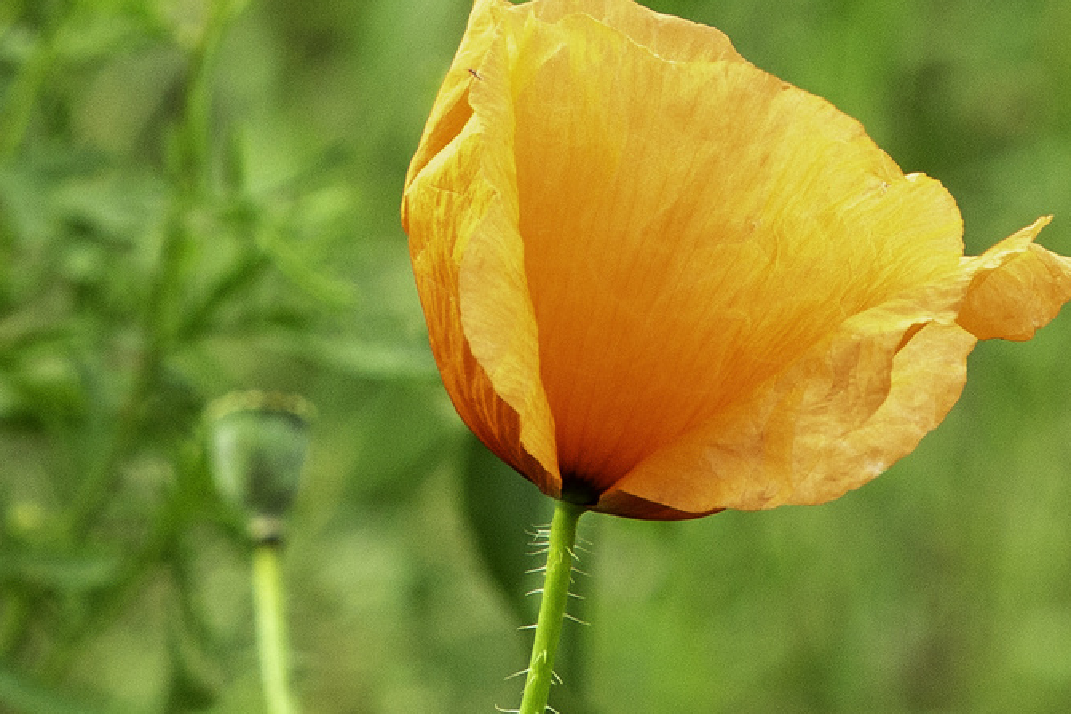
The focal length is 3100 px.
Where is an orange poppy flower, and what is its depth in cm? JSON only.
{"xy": [687, 269], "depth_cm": 24.3}
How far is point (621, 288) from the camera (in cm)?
24.5
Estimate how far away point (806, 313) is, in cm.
24.6
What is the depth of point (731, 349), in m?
0.24
